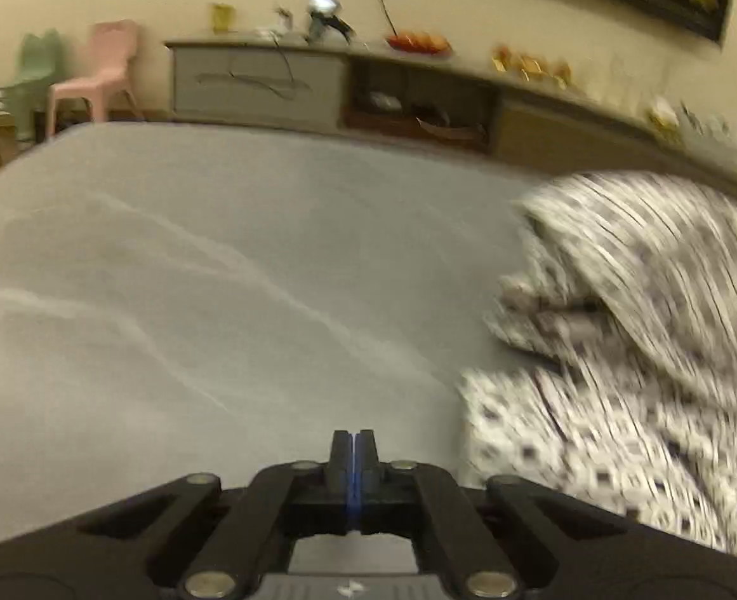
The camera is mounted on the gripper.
Question: The grey marbled table @ x=160, y=317 is how far from the camera? Roughly is fine.
Answer: 23 centimetres

Question: Based on this photo, what's the distance between the pink chair @ x=103, y=69 and the spot at pixel x=443, y=351? Roughly is fine.
Answer: 207 centimetres

Question: Give me the direct distance from the long low cabinet @ x=350, y=88 to the grey marbled table @ x=160, y=317. Roughly is fine.
Answer: 136 centimetres

Question: 400 centimetres — is the green chair @ x=26, y=75 closer than that to the camera? Return a boolean.
Answer: True

Question: How do the pink chair @ x=103, y=69 and the long low cabinet @ x=350, y=88 compare, which is closer to the camera?
Answer: The long low cabinet

